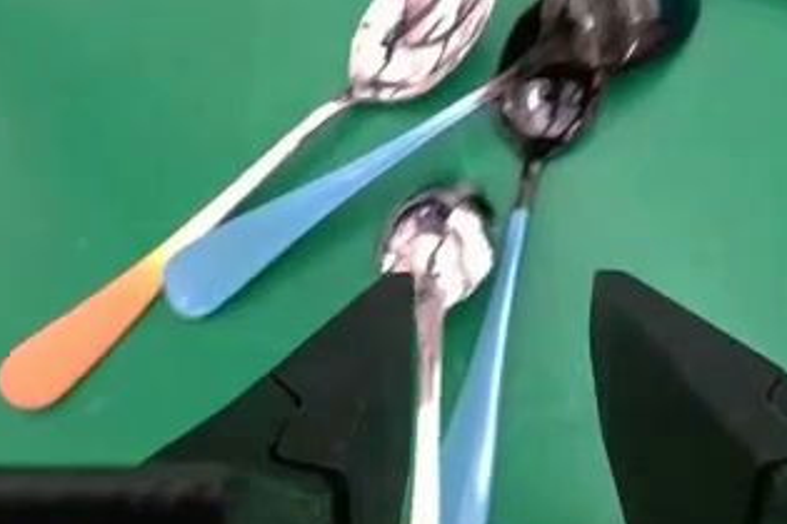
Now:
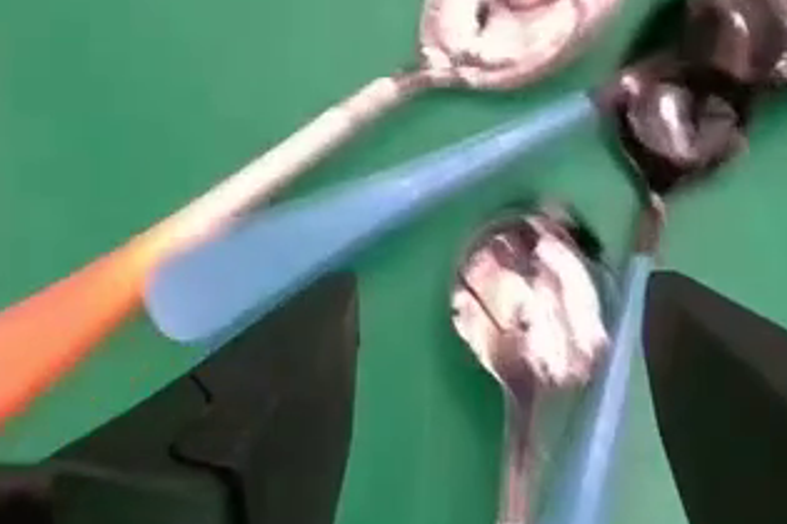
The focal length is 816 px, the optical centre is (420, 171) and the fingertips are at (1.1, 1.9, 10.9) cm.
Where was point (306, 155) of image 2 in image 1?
[273, 168]
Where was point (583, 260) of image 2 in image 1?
[480, 221]
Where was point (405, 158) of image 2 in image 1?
[346, 162]
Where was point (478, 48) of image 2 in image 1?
[387, 76]
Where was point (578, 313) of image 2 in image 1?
[474, 260]
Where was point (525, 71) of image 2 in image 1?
[425, 86]
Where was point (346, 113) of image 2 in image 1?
[299, 134]
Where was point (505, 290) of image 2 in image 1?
[423, 249]
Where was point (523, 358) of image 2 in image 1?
[432, 292]
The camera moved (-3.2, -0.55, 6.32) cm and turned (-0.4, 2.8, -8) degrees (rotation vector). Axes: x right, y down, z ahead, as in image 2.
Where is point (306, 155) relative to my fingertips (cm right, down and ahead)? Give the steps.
In image 1: (273, 168)
Lens distortion: small
Corrected for the turn = (273, 168) rotated by (0.4, -2.8, 8) degrees = (234, 139)
Shift in x = 234 − 306 = -72 px
Pixels from centre = 234 − 420 = -186 px
Depth = (focal length × move right − pixels from centre × move ahead) ÷ shift = (816 × (-3.2) − (-186) × 6.32) ÷ (-72) = (-2611.2 − (-1175.52)) ÷ (-72) = -1435.68 ÷ (-72) = 19.9 cm
Right of the camera = (x − centre x) × depth ÷ focal length = (306 − 420) × 19.9 ÷ 816 = -2.8 cm
Down from the camera = (y − centre y) × depth ÷ focal length = (155 − 171) × 19.9 ÷ 816 = -0.4 cm
From the fingertips = (right, down, depth) − fingertips = (-2.8, -0.4, 19.9) − (1.1, 1.9, 10.9) = (-3.9, -2.3, 9.0) cm
If I closed now, would that point be between the fingertips? no
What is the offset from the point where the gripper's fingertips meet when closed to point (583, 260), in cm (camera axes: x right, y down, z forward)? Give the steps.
In image 1: (480, 221)
Lens distortion: small
Corrected for the turn = (480, 221) rotated by (0.4, -2.8, 8) degrees = (433, 220)
Shift in x = 433 − 583 = -150 px
Pixels from centre = 433 − 420 = 13 px
Depth = (focal length × move right − pixels from centre × move ahead) ÷ shift = (816 × (-3.2) − 13 × 6.32) ÷ (-150) = (-2611.2 − 82.16) ÷ (-150) = -2693.36 ÷ (-150) = 18.0 cm
Right of the camera = (x − centre x) × depth ÷ focal length = (583 − 420) × 18.0 ÷ 816 = 3.6 cm
Down from the camera = (y − centre y) × depth ÷ focal length = (260 − 171) × 18.0 ÷ 816 = 2.0 cm
From the fingertips = (right, down, depth) − fingertips = (3.6, 2.0, 18.0) − (1.1, 1.9, 10.9) = (2.5, 0.1, 7.1) cm
If I closed now, would that point be between the fingertips? no
